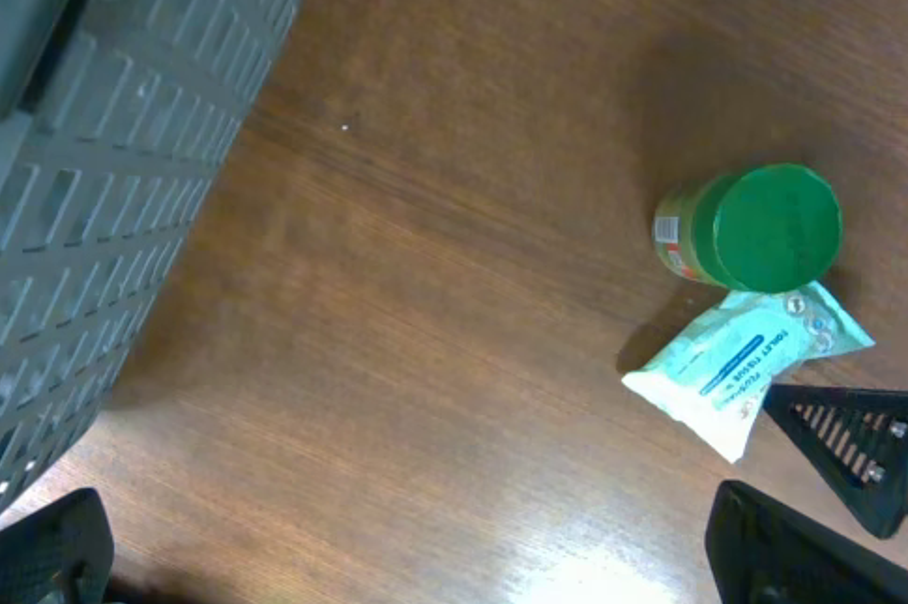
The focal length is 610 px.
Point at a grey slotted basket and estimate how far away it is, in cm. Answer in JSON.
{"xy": [51, 206], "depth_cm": 18.2}
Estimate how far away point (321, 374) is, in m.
0.40
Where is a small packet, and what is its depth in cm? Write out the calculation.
Position in the image: (762, 331)
Edge pixels: (678, 420), (827, 292)
Size in pixels = √((827 − 678)² + (420 − 292)²) = 196 px
Physical size ≈ 11.5 cm
Depth = focal length × physical size ÷ size in pixels = 610 × 11.5 ÷ 196 = 35.8 cm
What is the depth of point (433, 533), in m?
0.41
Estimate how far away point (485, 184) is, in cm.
38.6
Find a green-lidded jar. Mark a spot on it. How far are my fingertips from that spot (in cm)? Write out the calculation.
Where the fingertips would meet: at (409, 519), depth ≈ 9.5 cm
Green-lidded jar: at (746, 229), depth ≈ 30.4 cm
Ahead = object depth − fingertip depth = 30.4 − 9.5 = 20.9 cm
Right of the fingertips ≈ 16.7 cm
Down from the fingertips ≈ -7.2 cm
Distance = √(ahead² + right² + down²) = √(20.9² + 16.7² + (-7.2)²) = 27.7 cm
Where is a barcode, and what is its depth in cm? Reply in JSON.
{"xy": [667, 221], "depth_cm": 36.0}
